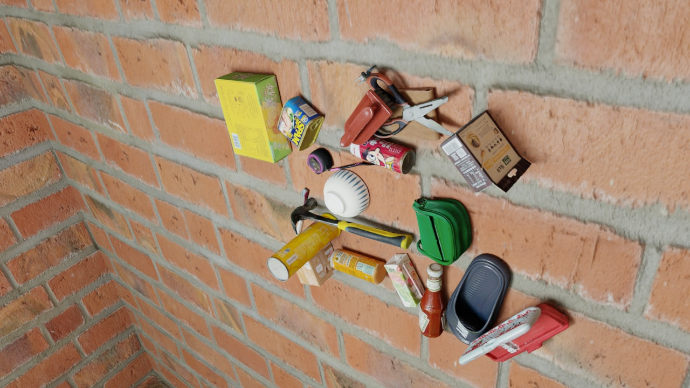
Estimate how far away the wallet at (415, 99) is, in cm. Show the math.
Opposite edges: (414, 87), (414, 141)
True span across the view ≈ 10.4 cm
Apparent span = 141 − 87 = 54 px
Focal length ≈ 490 px
Depth = focal length × true span ÷ apparent span = 490 × 10.4 ÷ 54 = 94.4 cm
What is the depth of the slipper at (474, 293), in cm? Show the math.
Opposite edges: (499, 257), (458, 339)
True span across the view ≈ 19.8 cm
Apparent span = √((499 − 458)² + (339 − 257)²) = 92 px
Depth = focal length × true span ÷ apparent span = 490 × 19.8 ÷ 92 = 105.5 cm
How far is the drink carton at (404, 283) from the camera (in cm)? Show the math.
Opposite edges: (393, 255), (417, 305)
True span across the view ≈ 13.2 cm
Apparent span = √((417 − 393)² + (305 − 255)²) = 55 px
Depth = focal length × true span ÷ apparent span = 490 × 13.2 ÷ 55 = 117.6 cm
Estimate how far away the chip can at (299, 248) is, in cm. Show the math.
Opposite edges: (272, 274), (330, 224)
True span across the view ≈ 19.3 cm
Apparent span = √((330 − 272)² + (274 − 224)²) = 77 px
Depth = focal length × true span ÷ apparent span = 490 × 19.3 ÷ 77 = 122.8 cm
